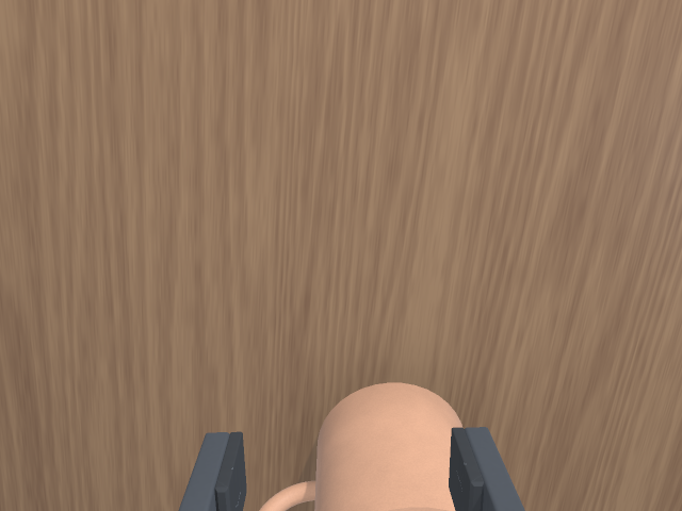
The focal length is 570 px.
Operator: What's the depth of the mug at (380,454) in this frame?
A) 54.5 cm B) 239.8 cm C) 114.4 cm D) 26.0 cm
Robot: D
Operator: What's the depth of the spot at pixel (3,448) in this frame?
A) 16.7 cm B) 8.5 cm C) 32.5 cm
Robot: C
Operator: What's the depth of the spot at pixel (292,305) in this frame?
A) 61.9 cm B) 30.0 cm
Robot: B
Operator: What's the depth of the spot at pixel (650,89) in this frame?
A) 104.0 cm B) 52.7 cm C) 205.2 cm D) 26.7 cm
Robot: D
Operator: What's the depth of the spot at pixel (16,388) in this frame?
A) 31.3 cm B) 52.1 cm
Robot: A
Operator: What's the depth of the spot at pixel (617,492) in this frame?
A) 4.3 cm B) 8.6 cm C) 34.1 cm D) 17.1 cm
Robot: C
